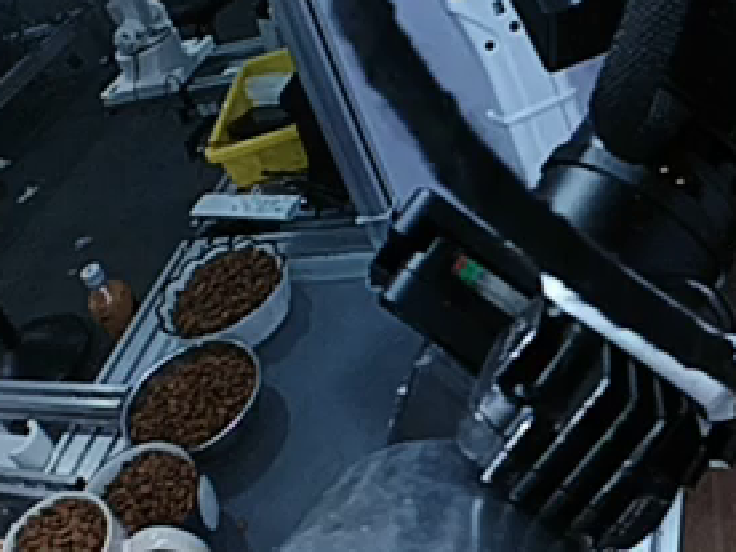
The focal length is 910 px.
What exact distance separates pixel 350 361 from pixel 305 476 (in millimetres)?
126

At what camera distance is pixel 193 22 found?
1379 millimetres

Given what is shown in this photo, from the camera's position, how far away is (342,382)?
78.1cm

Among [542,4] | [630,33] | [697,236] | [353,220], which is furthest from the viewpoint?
[353,220]

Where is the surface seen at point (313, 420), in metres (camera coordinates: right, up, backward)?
(-0.048, -0.121, -0.760)

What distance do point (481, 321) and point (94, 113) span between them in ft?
12.42

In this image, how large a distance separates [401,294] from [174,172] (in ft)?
9.44

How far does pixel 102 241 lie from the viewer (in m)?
2.79

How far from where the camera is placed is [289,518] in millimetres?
687

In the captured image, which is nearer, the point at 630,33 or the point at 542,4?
the point at 630,33

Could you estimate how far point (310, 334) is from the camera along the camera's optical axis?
85.0cm

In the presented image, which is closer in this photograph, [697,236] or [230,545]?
[697,236]

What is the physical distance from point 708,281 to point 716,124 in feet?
0.14

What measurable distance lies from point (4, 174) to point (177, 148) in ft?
3.10

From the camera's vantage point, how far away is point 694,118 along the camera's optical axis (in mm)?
204

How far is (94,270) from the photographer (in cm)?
118.8

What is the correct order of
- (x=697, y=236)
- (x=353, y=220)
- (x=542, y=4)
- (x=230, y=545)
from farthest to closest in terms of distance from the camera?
(x=353, y=220) > (x=230, y=545) > (x=542, y=4) > (x=697, y=236)

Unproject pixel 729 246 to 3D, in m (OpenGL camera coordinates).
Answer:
(0.095, 0.006, -0.226)

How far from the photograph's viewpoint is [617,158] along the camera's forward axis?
22.5 centimetres

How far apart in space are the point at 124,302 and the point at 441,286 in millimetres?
1028

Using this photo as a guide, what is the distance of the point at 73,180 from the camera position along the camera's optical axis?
326.0cm

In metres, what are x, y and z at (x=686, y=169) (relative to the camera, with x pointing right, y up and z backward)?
(0.081, 0.027, -0.219)

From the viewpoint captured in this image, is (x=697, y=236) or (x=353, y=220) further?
(x=353, y=220)
